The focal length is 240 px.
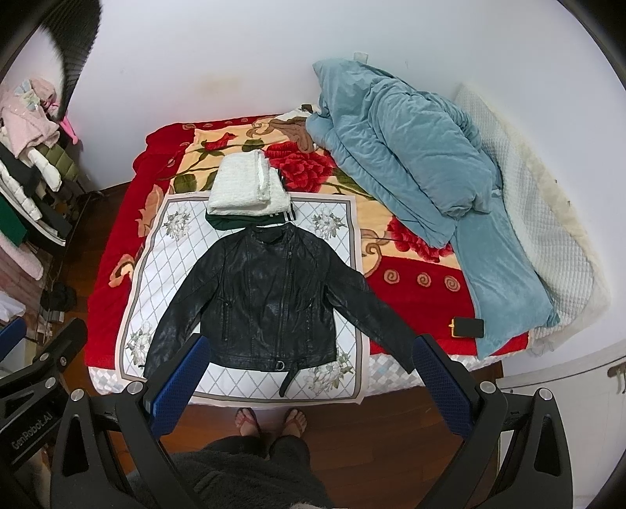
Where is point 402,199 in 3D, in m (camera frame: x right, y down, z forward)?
(0.375, -0.267, 0.938)

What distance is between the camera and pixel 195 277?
2.561 feet

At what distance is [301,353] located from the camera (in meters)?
0.703

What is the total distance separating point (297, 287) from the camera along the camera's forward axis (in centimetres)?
80.9

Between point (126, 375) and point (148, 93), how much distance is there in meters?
1.509

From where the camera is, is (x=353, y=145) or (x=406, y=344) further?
(x=353, y=145)

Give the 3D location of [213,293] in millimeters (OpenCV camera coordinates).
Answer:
(-331, 98, 765)

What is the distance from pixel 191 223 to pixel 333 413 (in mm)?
1102

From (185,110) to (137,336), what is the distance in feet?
4.324

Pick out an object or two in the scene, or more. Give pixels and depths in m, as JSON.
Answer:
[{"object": "dark phone", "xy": [468, 327], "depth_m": 0.763}, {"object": "bunched blue duvet", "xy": [407, 157], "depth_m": 0.839}, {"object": "white diamond-patterned cloth", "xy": [172, 251], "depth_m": 0.849}, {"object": "folded white fleece garment", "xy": [247, 184], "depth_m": 0.813}, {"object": "black leather jacket", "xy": [270, 302], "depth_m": 0.768}]

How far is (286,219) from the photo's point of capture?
91.5 cm

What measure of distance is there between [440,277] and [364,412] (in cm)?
76.9

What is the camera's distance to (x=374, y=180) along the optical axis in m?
1.002

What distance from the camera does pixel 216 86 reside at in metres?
1.063

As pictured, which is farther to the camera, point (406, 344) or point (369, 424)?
point (369, 424)

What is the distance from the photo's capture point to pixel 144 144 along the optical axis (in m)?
1.269

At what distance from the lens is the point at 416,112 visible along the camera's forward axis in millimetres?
768
